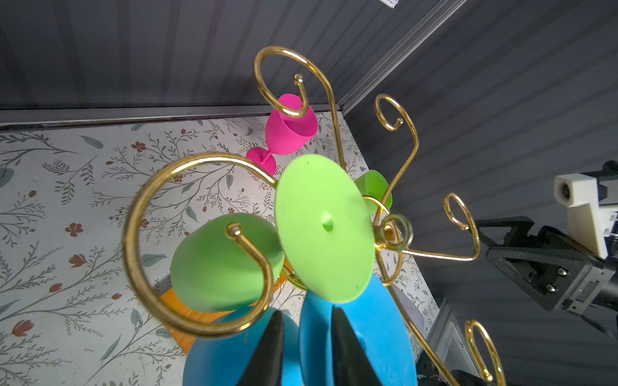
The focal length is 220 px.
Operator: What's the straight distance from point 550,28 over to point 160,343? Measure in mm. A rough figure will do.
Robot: 896 millimetres
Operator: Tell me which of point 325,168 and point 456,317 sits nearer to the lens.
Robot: It's point 325,168.
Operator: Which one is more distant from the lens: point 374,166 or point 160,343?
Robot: Point 374,166 is more distant.
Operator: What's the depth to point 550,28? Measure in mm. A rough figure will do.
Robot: That's 468 millimetres.
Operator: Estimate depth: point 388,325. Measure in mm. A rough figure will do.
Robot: About 113 millimetres.
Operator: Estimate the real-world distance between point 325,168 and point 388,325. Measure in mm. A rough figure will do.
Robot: Around 84 millimetres.
